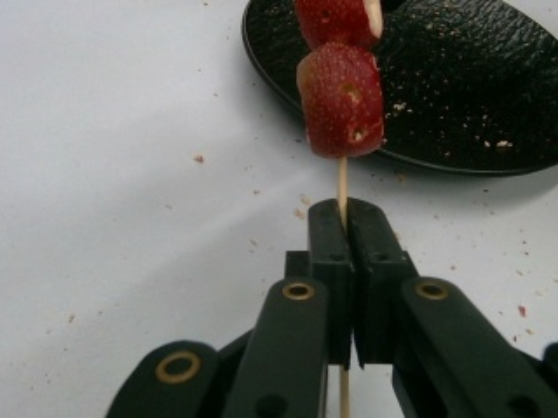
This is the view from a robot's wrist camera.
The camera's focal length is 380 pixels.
What horizontal direction, left or right, takes the black plate seen at (490, 108) to the fruit seen at (339, 82) in this picture? Left
If the fingers spread to 3 centimeters, is the fruit seen at (339, 82) narrow enough for them? Yes
Depth check: is the black plate seen at (490, 108) closer to or farther from the camera than the fruit seen at (339, 82) is? Answer closer or farther. Farther
